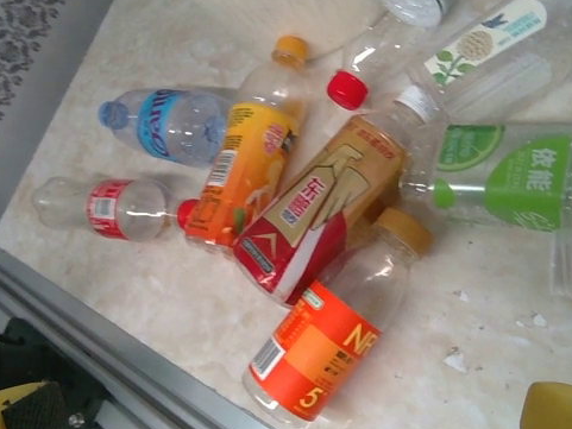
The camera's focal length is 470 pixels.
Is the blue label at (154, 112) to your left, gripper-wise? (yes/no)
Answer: Yes
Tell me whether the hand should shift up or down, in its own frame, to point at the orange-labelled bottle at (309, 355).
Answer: down
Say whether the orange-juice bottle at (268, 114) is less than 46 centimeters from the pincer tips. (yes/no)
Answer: Yes
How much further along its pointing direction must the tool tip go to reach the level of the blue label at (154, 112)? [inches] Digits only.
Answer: 14.8
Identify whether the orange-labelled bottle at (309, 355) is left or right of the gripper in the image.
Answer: right
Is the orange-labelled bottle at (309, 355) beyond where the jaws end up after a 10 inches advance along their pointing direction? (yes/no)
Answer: No
